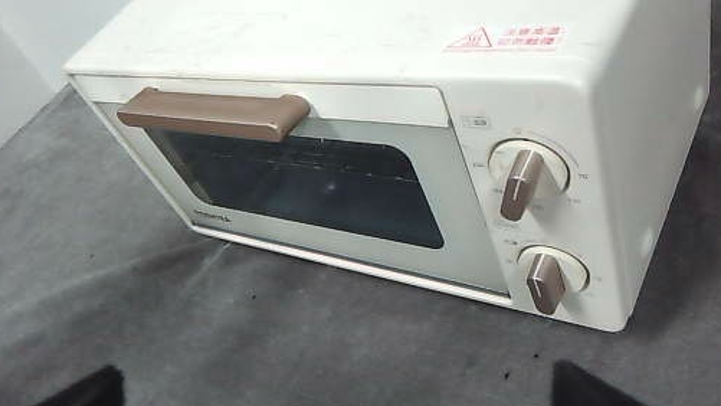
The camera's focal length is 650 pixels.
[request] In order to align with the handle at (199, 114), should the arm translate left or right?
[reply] left
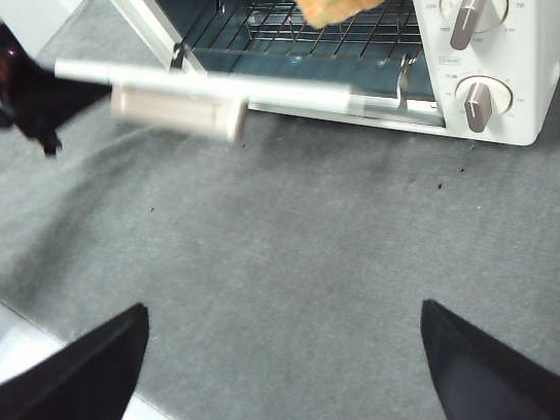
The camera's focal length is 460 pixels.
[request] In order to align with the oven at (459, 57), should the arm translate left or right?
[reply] right
